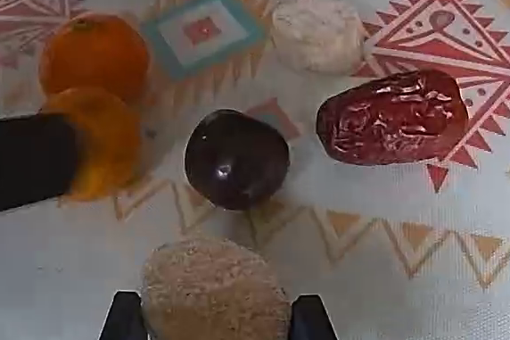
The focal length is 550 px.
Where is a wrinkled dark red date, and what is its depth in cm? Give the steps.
Location: (410, 117)
Endpoints: (383, 79), (399, 162)
Apparent size = √((399 − 383)² + (162 − 79)²) = 85 px
Physical size ≈ 2.4 cm
Depth = focal length × physical size / apparent size = 550 × 2.4 / 85 = 15.5 cm
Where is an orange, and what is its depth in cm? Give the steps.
Location: (103, 52)
Endpoints: (43, 51), (149, 61)
Apparent size = √((149 − 43)² + (61 − 51)²) = 106 px
Physical size ≈ 3.5 cm
Depth = focal length × physical size / apparent size = 550 × 3.5 / 106 = 18.2 cm
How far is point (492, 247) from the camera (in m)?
0.14
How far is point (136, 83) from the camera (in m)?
0.17
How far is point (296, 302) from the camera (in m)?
0.12
